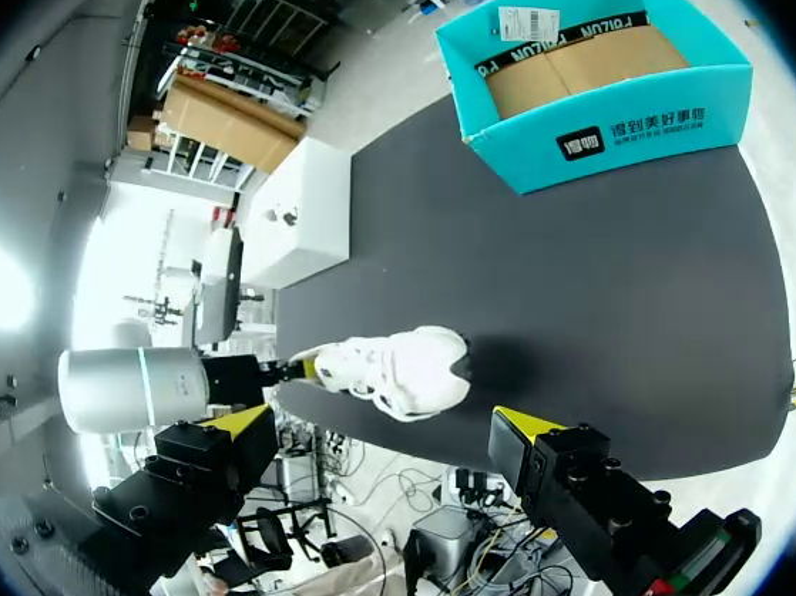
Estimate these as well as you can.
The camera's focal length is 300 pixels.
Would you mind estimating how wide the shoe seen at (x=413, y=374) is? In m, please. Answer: about 0.093 m
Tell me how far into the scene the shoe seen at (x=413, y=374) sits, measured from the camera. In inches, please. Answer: about 12.4 in
